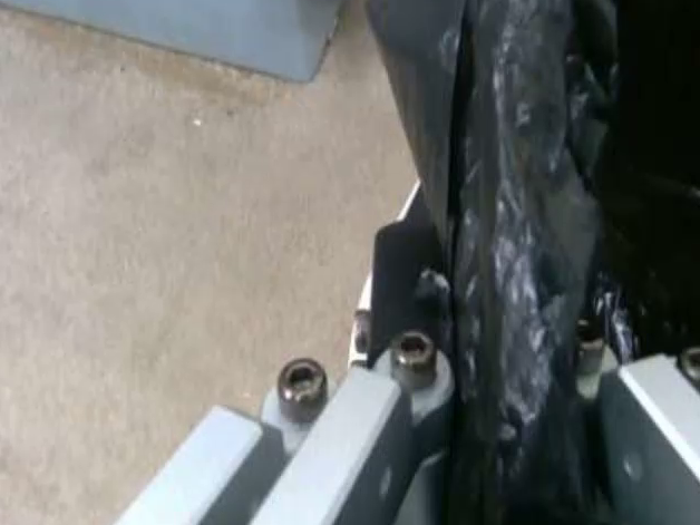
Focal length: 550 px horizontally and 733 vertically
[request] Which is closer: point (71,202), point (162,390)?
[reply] Point (162,390).
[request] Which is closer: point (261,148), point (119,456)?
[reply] Point (119,456).
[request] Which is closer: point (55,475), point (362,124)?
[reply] Point (55,475).
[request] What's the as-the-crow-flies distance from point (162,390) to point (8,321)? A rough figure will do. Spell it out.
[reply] One hundred forty-two millimetres.
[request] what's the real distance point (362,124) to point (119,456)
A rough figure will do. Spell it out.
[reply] Two hundred eighty-six millimetres.
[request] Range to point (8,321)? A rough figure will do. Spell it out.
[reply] Four hundred sixty-four millimetres.
